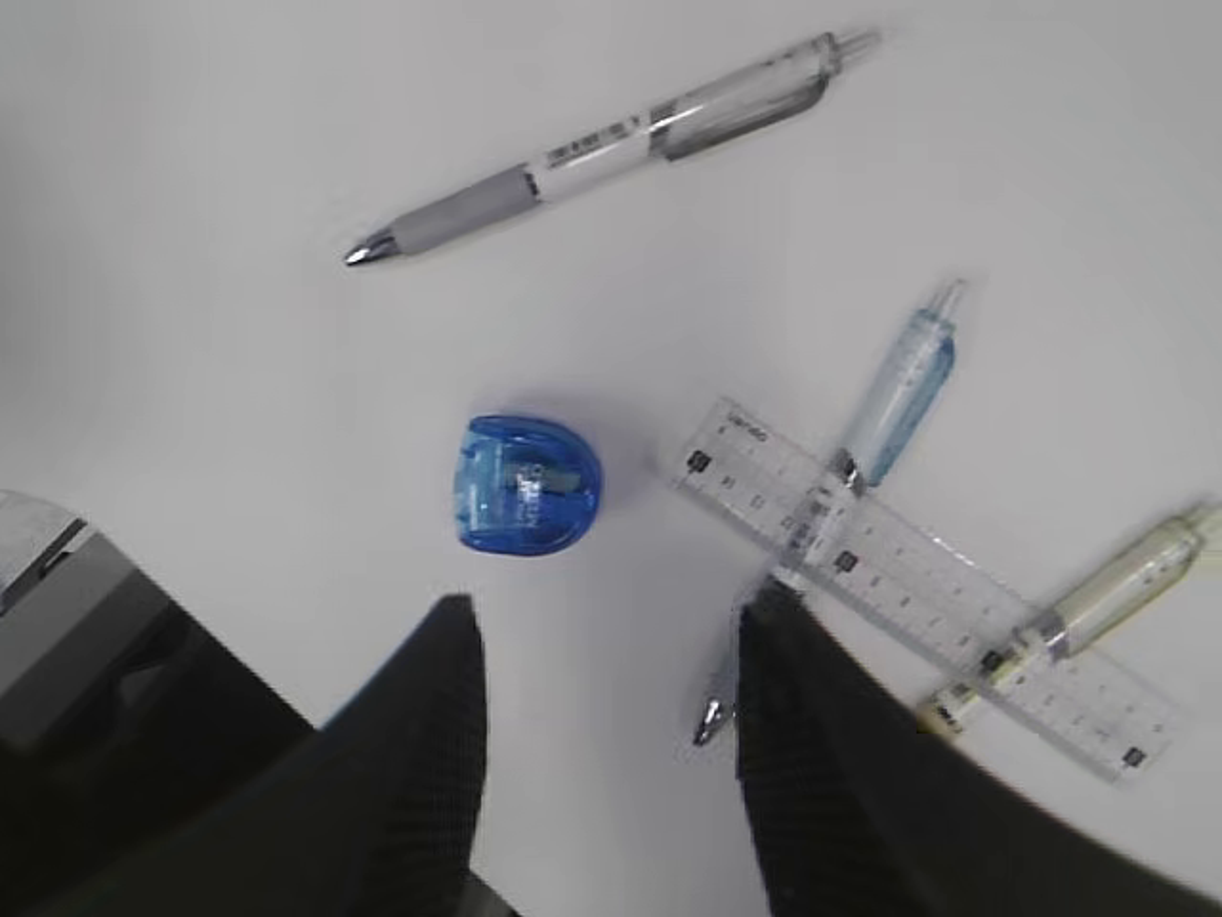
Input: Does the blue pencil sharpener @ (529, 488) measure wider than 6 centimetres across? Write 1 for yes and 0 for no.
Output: 0
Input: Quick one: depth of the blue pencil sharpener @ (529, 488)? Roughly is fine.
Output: 10 inches
